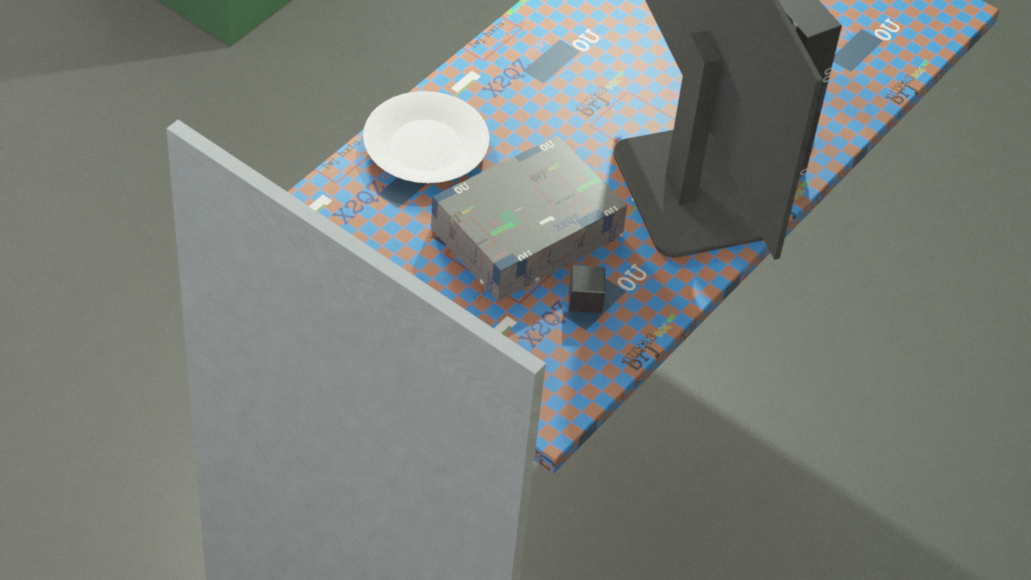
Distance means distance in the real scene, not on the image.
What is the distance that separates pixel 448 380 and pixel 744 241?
0.559 meters

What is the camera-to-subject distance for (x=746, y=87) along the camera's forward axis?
8.872 feet

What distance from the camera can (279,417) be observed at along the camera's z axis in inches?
114.70

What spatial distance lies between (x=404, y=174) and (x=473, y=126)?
5.23 inches

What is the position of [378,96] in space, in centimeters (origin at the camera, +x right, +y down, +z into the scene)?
(-26.8, -37.9, 424.0)

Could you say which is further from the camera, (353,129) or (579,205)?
(353,129)

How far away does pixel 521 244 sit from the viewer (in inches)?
111.31

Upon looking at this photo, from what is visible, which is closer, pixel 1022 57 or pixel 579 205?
pixel 579 205

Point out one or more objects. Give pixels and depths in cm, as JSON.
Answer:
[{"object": "plate", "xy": [426, 137], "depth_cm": 302.1}, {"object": "cube", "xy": [587, 289], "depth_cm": 281.1}]

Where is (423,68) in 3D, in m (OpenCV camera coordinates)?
(-0.181, -0.439, 4.297)

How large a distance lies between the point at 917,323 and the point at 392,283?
66.51 inches

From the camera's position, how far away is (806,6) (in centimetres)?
282.5

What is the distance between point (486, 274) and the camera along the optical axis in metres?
2.838

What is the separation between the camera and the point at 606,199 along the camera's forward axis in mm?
2887

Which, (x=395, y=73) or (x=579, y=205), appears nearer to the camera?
(x=579, y=205)

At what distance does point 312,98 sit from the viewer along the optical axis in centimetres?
422.4

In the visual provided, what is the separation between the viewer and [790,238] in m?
4.071

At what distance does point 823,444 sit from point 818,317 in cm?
28.5
